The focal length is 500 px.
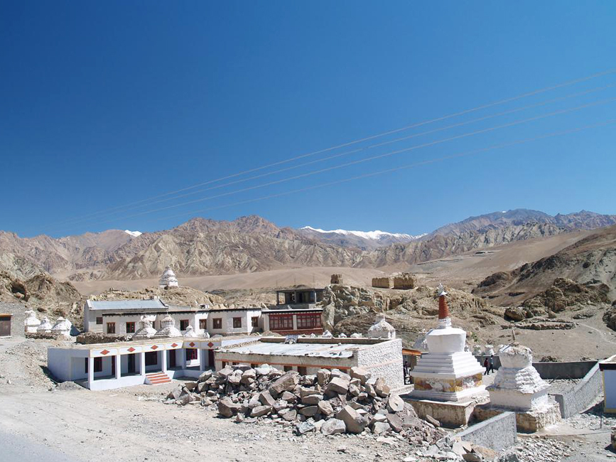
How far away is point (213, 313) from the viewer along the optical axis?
38.0m

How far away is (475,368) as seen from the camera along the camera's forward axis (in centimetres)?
1898

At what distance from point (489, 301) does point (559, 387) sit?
54.4 m

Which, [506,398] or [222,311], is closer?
[506,398]

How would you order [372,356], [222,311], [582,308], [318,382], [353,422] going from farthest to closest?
[582,308] → [222,311] → [372,356] → [318,382] → [353,422]

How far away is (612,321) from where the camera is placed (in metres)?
40.8

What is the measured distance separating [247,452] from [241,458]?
0.45m

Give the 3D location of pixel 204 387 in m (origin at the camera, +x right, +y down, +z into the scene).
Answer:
(-3.97, 6.00, 19.15)

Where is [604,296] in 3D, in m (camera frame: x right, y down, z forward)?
(30.70, 6.82, 52.16)

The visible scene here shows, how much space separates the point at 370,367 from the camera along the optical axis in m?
21.0

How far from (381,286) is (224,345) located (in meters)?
46.7

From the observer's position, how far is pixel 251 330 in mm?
37834

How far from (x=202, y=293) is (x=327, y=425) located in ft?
188

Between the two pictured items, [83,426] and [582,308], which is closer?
[83,426]

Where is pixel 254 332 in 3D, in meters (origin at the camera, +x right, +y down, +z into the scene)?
(-3.98, 7.63, 37.43)

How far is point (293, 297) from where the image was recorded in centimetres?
4952

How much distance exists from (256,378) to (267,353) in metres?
4.69

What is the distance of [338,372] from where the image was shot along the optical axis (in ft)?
54.5

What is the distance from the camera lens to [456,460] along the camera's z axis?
1206 cm

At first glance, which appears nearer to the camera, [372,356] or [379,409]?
[379,409]

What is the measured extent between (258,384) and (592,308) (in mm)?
42562

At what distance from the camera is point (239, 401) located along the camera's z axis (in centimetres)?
1688

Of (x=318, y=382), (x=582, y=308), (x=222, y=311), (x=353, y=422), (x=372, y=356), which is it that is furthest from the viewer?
(x=582, y=308)
